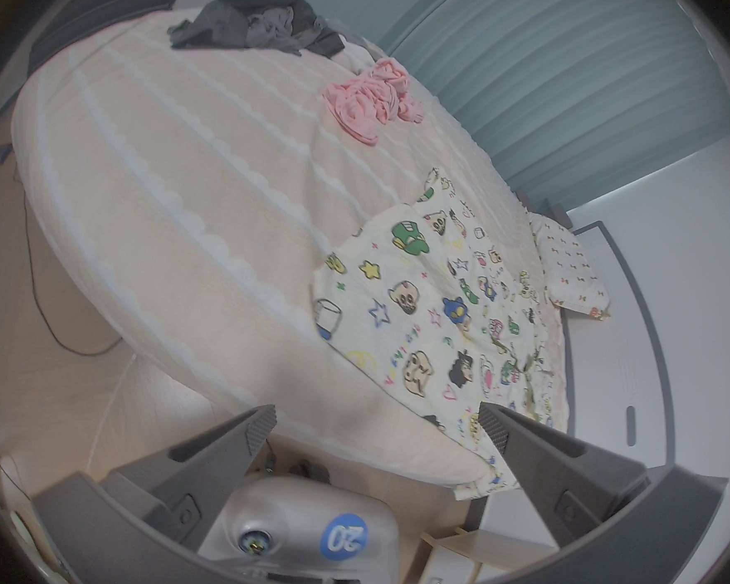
The estimated depth of the spot at (299,371) from the camera is 15.6 cm.
The estimated distance from the spot at (253,147) to the spot at (213,309) is 17.6 cm.
The camera sees the spot at (213,309) at a depth of 13.7 cm.
The distance from the camera to the spot at (506,174) comes out to 127.9 cm.
In the comparison between the spot at (493,268) and the spot at (362,230), the closer to the camera is the spot at (362,230).
In the real scene, the spot at (362,230) and the spot at (299,371) are separated by 15.8 cm, point to point.
From the viewpoint of this photo, the spot at (337,244) is 21.4 cm away.
Seen from the camera, the spot at (253,147) lies at a depth of 19.2 cm.
